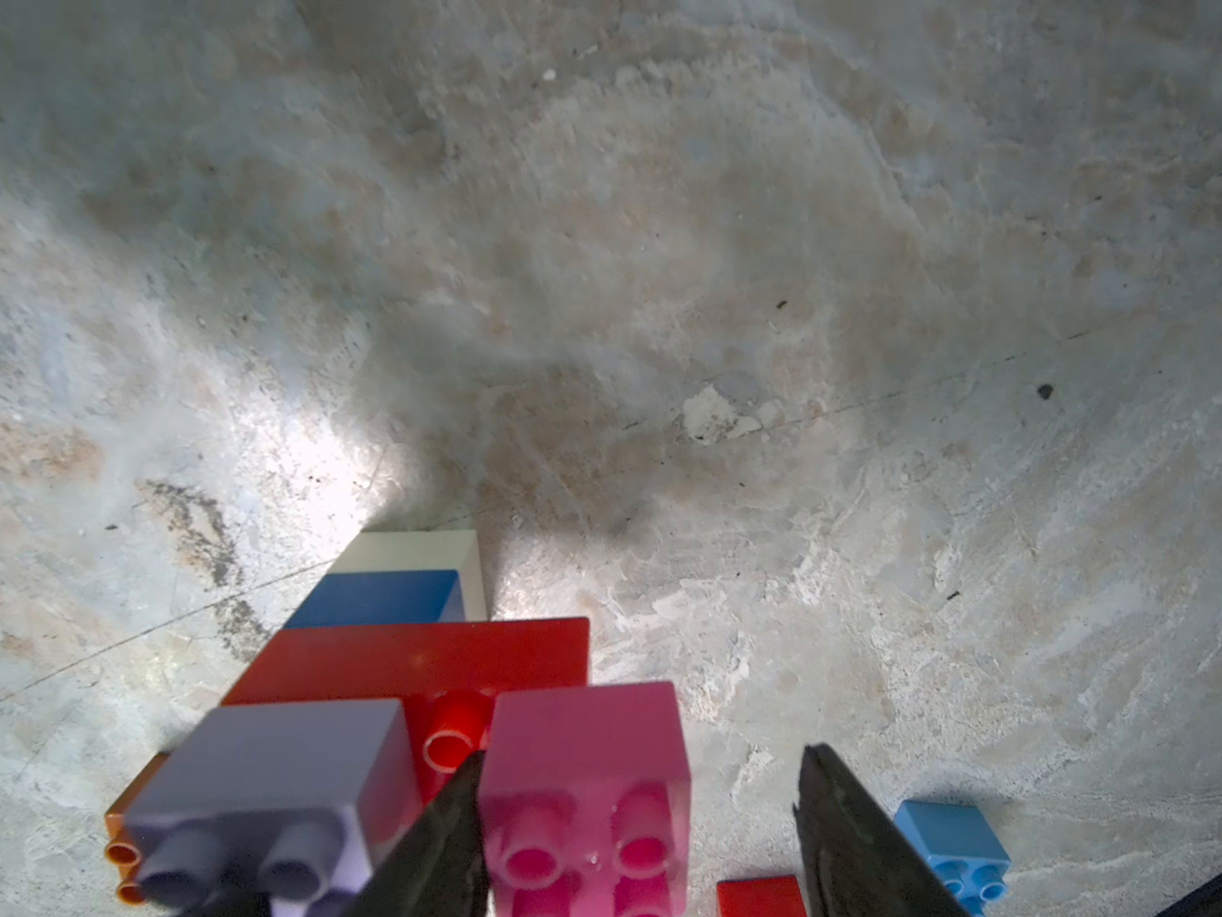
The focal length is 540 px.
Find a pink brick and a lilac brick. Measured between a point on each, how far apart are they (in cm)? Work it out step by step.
Pink brick: at (583, 776), depth ≈ 7.9 cm
Lilac brick: at (275, 766), depth ≈ 8.4 cm
Difference across the image ≈ 4.9 cm
Depth difference = 8.4 − 7.9 = 0.5 cm
Straight-line distance = √(difference across the image² + depth difference²) = √(4.9² + 0.5²) = 4.9 cm
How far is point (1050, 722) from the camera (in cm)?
19.2
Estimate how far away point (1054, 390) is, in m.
0.142
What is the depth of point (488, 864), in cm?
8.0
